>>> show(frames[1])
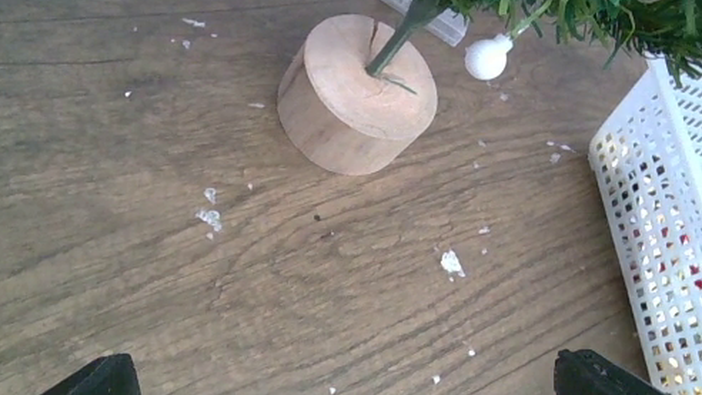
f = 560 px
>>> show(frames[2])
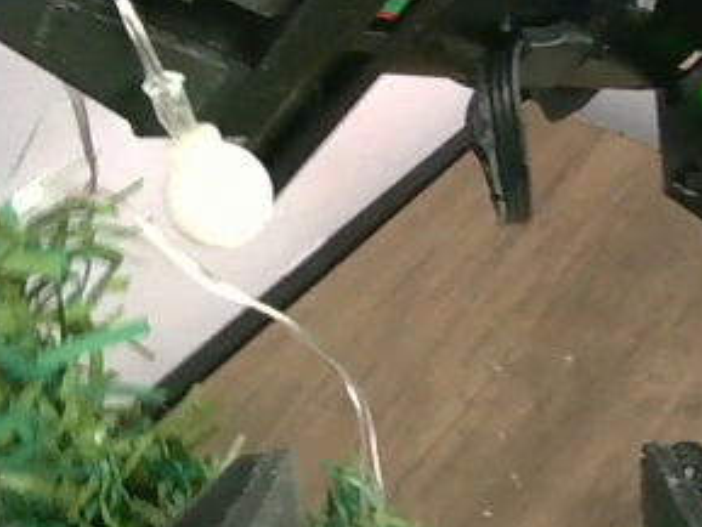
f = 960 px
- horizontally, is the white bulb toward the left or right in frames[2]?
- left
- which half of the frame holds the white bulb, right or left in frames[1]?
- right
